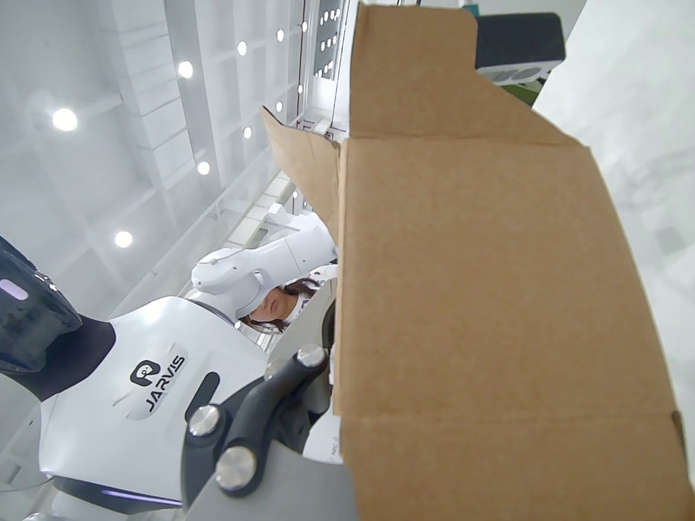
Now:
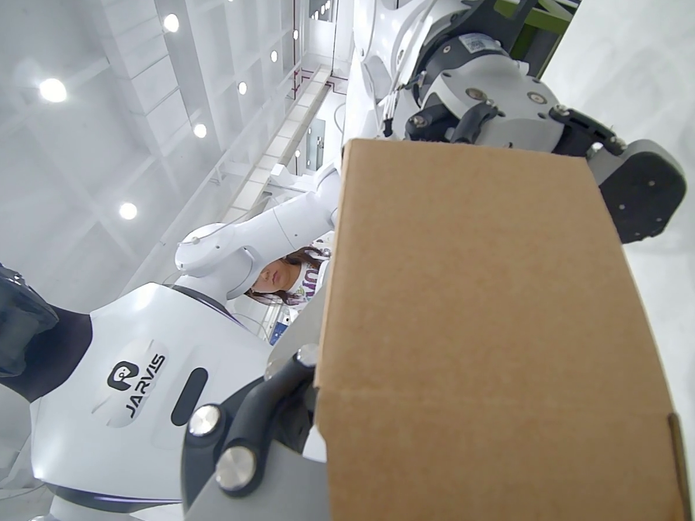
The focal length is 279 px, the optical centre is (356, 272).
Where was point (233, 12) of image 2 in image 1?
[244, 65]
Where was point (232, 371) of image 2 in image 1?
[241, 378]
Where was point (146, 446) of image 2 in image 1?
[160, 441]
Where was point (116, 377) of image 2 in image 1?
[139, 374]
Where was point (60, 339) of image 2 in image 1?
[80, 342]
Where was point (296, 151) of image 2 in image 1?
[294, 192]
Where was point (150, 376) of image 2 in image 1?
[170, 374]
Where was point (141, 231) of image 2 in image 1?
[134, 259]
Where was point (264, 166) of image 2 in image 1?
[262, 205]
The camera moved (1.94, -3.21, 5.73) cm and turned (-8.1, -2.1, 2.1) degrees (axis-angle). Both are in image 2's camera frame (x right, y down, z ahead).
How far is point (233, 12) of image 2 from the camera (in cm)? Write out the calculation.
Same point in image 1: (244, 65)
Lens distortion: too large to triangulate
Depth: about 449.1 cm
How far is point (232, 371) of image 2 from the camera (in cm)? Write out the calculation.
Same point in image 1: (241, 378)
Lens distortion: small
Without the rotation = (241, 378) rotated by (8.1, 2.1, -2.1) degrees = (260, 337)
Parallax in y = 337 - 371 = -34 px
Pixels from centre = 337 - 272 = 65 px
Depth = (focal length * move down - pixels from centre * move ahead) / parallax = (279 * (-3.21) - 65 * 5.73) / (-34) = (-895.59 - 372.45) / (-34) = -1268.04 / (-34) = 37.3 cm
